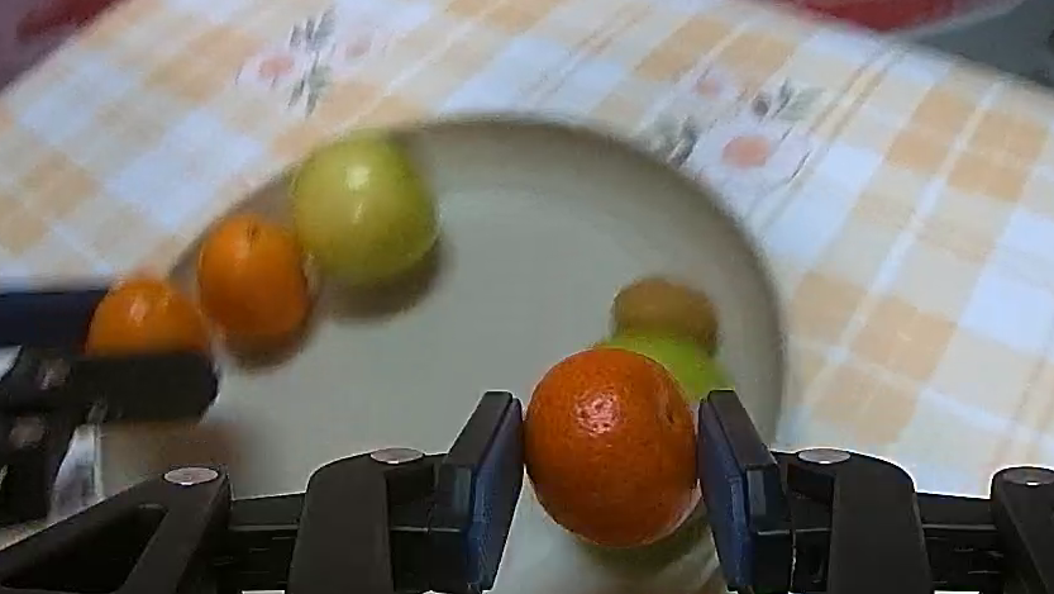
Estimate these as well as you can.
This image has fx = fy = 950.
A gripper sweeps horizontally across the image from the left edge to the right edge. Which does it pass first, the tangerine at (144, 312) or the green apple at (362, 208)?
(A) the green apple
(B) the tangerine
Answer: B
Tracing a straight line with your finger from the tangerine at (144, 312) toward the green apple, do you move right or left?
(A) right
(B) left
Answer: A
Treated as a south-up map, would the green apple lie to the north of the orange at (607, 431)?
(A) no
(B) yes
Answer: A
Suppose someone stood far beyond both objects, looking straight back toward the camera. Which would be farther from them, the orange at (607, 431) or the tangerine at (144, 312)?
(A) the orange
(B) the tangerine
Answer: A
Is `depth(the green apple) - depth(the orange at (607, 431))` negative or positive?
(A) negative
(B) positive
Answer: B
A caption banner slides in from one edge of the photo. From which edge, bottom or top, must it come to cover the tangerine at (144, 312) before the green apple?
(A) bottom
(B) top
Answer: A
